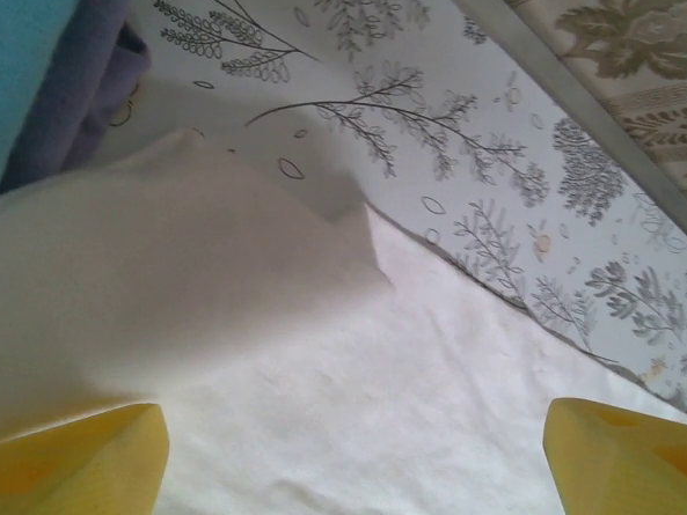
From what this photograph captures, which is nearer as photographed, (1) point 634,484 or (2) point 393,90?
(1) point 634,484

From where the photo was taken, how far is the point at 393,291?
0.510 feet

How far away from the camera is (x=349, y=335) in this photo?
0.500ft

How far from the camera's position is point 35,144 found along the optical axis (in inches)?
3.37

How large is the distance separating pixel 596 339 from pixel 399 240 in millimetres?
134

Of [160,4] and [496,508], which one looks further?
[496,508]

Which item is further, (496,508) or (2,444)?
(496,508)

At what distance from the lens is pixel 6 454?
72mm

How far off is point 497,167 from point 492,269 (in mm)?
41

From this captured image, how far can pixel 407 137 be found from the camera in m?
0.154

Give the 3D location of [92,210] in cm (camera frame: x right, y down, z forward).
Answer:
(-5.3, -1.0, 9.4)

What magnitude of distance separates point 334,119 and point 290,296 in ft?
0.191

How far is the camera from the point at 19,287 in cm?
8.7

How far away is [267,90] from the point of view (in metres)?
0.129

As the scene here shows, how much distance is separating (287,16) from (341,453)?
0.464ft

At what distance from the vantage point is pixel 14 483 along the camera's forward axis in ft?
0.227

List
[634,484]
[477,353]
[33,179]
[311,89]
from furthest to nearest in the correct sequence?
[477,353] → [311,89] → [33,179] → [634,484]

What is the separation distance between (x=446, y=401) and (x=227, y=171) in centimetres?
12.3

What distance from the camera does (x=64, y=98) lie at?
0.086m

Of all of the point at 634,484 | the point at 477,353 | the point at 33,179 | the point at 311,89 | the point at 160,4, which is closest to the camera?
the point at 634,484

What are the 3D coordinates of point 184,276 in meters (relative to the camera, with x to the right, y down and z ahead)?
(-0.037, 0.004, 0.105)

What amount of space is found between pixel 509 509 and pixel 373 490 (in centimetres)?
8.3

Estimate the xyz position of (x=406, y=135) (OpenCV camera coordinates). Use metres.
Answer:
(0.021, -0.042, 0.154)
